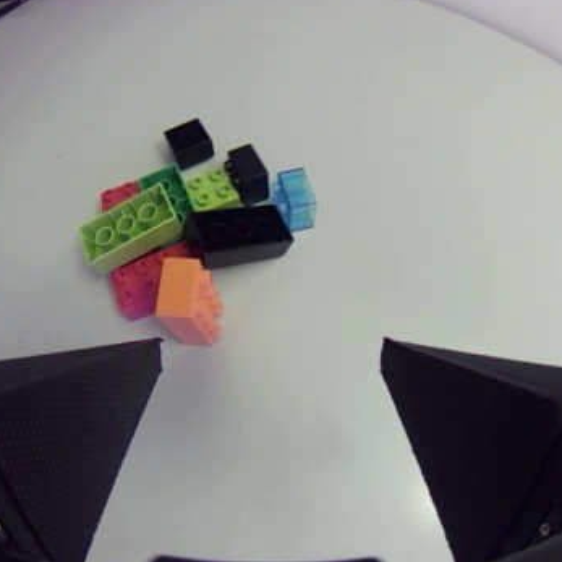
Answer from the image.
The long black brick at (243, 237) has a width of 3.5 cm.
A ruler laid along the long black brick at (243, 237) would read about 6.2 cm.
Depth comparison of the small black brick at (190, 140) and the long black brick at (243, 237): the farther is the small black brick.
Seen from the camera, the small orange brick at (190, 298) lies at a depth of 17.6 cm.
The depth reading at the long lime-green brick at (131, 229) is 21.9 cm.
